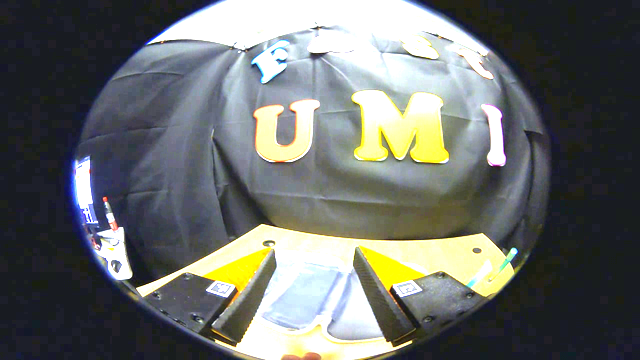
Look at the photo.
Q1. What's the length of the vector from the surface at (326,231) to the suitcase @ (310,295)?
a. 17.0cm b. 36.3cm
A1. b

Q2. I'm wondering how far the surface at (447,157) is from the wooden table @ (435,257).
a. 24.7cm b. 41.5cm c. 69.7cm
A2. b

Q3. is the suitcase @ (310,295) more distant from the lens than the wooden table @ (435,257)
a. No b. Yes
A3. a

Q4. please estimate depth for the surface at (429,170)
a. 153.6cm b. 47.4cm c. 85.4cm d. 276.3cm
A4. b

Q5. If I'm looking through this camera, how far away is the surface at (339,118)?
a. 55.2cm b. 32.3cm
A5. a

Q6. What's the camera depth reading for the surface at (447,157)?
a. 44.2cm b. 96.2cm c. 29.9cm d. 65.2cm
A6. a

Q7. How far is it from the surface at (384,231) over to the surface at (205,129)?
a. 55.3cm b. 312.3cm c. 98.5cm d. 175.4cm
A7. c

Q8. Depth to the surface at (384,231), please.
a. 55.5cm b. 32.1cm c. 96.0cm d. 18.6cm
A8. a

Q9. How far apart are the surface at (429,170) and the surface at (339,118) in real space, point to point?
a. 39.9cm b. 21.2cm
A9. a

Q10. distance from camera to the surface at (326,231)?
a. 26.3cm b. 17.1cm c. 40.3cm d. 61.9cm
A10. d

